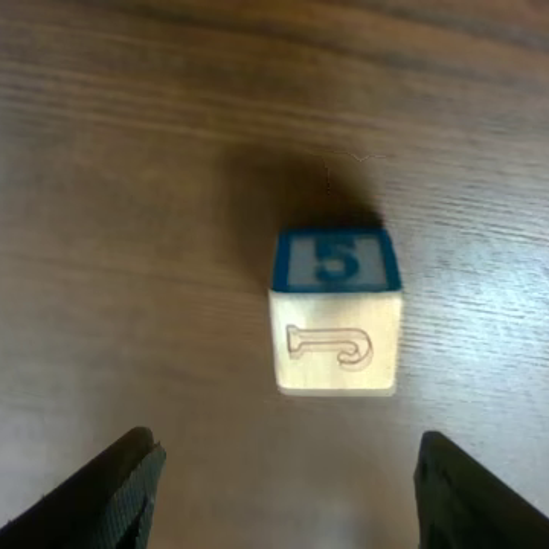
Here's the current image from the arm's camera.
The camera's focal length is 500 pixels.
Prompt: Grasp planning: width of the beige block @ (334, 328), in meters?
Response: Approximately 0.028 meters.

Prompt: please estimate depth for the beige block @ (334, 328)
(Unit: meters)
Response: Approximately 0.114 meters.

